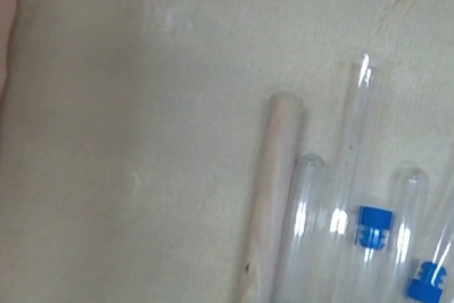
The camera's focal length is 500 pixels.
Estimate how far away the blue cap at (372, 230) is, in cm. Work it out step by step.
Real span ≈ 1.7 cm
Edges: (370, 247), (377, 209)
Span in the image = √((377 − 370)² + (247 − 209)²) = 39 px
Depth = focal length × real span ÷ span in the image = 500 × 1.7 ÷ 39 = 21.8 cm
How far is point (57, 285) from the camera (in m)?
0.218
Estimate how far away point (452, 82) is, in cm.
21.5
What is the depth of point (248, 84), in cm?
21.7
